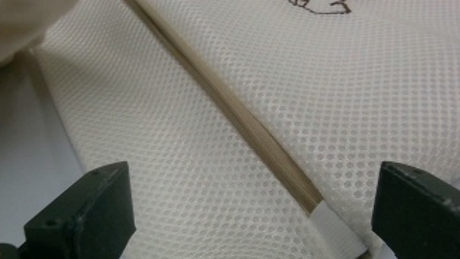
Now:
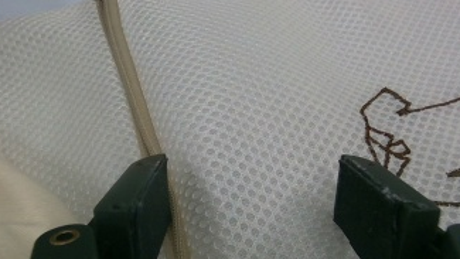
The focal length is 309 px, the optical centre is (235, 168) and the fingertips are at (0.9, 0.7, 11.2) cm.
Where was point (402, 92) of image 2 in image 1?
out of view
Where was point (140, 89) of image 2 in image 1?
[150, 5]
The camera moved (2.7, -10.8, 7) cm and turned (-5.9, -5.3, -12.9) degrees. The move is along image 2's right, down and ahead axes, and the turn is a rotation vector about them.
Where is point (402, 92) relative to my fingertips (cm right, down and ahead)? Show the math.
Match in image 1: out of view, so can't triangulate
Depth ≈ 14.1 cm
Right of the camera = (x - centre x) * depth / focal length = (402 - 235) * 14.1 / 309 = 7.6 cm
Down from the camera = (y - centre y) * depth / focal length = (92 - 168) * 14.1 / 309 = -3.5 cm
Offset = (right, down, depth) - fingertips = (7.6, -3.5, 14.1) - (0.9, 0.7, 11.2) = (6.7, -4.2, 2.9) cm
If I closed now, would that point be between the fingertips? no
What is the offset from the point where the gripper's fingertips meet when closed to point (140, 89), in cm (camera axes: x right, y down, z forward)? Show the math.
Match in image 1: (150, 5)
Lens distortion: small
With the camera's turn undone = (150, 5) rotated by (5.9, 5.3, 12.9) degrees = (219, -48)
Shift in y = -48 - 89 = -137 px
Pixels from centre = -48 - 168 = -216 px
Depth = (focal length * move down - pixels from centre * move ahead) / shift = (309 * (-10.8) - (-216) * 7) / (-137) = (-3337.2 - (-1512)) / (-137) = -1825.2 / (-137) = 13.3 cm
Right of the camera = (x - centre x) * depth / focal length = (140 - 235) * 13.3 / 309 = -4.1 cm
Down from the camera = (y - centre y) * depth / focal length = (89 - 168) * 13.3 / 309 = -3.4 cm
Offset = (right, down, depth) - fingertips = (-4.1, -3.4, 13.3) - (0.9, 0.7, 11.2) = (-5.0, -4.1, 2.1) cm
If I closed now, would that point be between the fingertips? no
